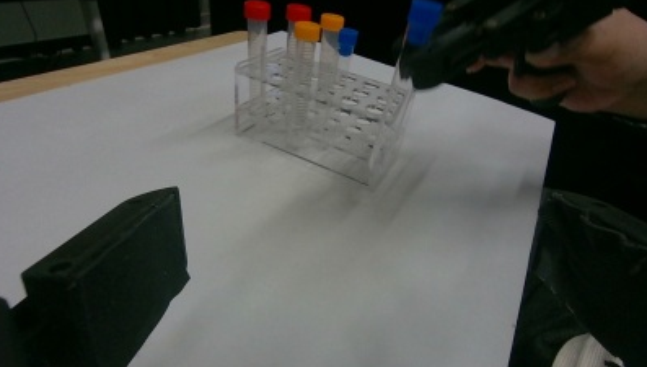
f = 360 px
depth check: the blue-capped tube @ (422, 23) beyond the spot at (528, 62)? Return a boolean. false
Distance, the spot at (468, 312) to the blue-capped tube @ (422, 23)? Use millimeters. My estimate is 180 mm.
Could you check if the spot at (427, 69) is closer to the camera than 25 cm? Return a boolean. true
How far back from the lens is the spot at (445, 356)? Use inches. Its depth is about 8.0 in.
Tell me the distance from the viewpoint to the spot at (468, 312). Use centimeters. Its depth is about 23.0 cm.
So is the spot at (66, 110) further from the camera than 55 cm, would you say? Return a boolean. false
